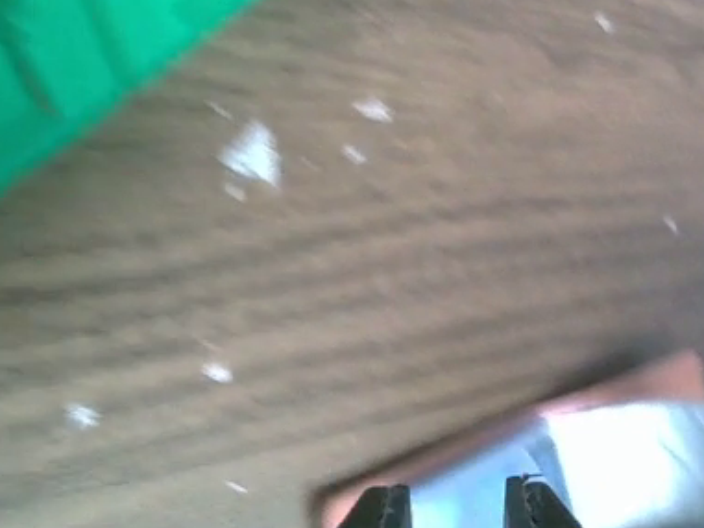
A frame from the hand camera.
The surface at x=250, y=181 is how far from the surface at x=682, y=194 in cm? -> 18.7 centimeters.
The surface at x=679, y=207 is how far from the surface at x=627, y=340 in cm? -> 6.5 centimeters.
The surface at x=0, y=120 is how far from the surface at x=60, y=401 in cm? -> 6.8 centimeters.
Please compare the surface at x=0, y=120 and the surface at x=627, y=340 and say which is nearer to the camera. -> The surface at x=0, y=120.
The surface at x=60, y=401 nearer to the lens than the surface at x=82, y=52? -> No.
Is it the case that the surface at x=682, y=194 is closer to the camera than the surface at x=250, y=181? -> No.
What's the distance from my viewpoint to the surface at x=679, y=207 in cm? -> 28.7 centimeters.
